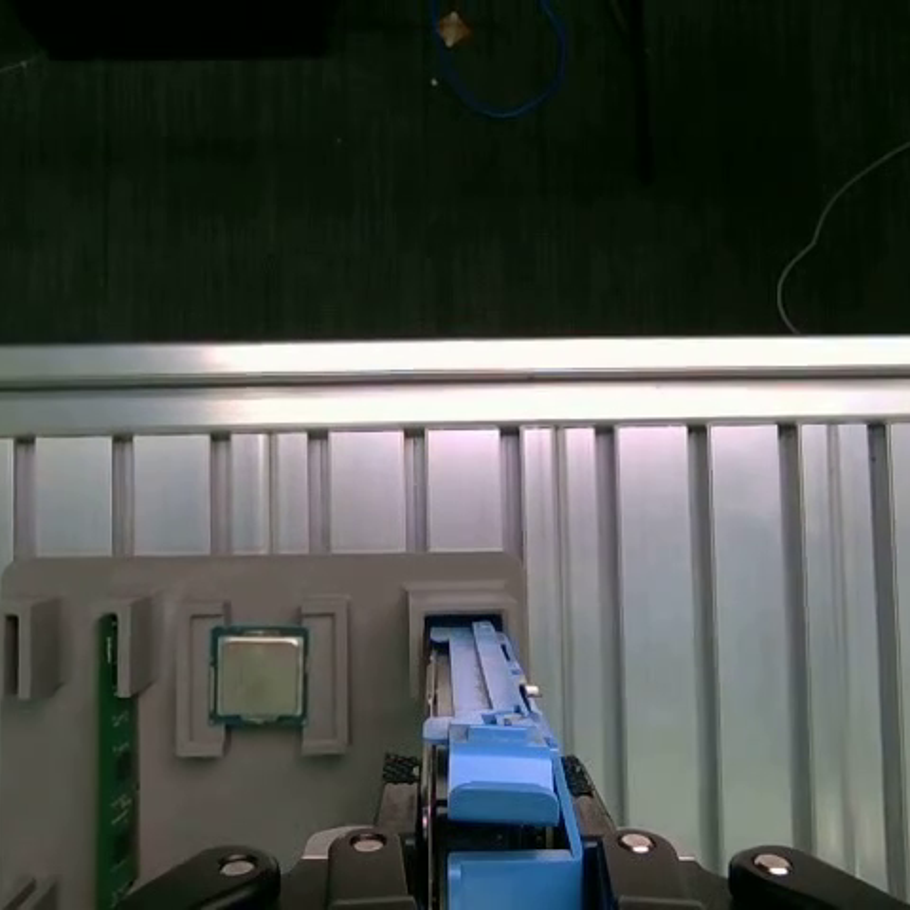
the small square chip near 260,664 z-depth: 11.1 inches
the thin green memory stick near 116,711 z-depth: 10.9 inches
width (the small square chip near 260,664): 1.4 inches
